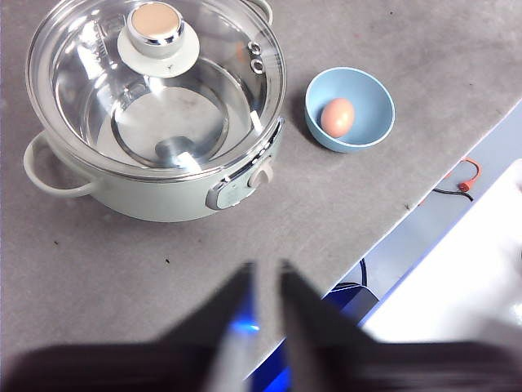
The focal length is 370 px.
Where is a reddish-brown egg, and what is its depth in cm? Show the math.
Pixel: (338, 116)
Endpoints: (320, 118), (354, 118)
Apparent size = 354 - 320 = 34 px
Real size ≈ 4.6 cm
Distance from the camera = focal length × real size / apparent size = 370 × 4.6 / 34 = 50.1 cm
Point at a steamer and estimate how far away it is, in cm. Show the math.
Pixel: (163, 197)
Endpoints: (34, 111), (280, 111)
Apparent size = 280 - 34 = 246 px
Real size ≈ 22.1 cm
Distance from the camera = focal length × real size / apparent size = 370 × 22.1 / 246 = 33.2 cm
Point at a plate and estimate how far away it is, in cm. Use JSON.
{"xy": [370, 90], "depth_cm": 50.2}
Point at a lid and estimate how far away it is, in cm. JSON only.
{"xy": [81, 74], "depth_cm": 37.9}
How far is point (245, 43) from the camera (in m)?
0.415
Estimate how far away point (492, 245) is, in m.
0.549
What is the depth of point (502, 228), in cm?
56.7
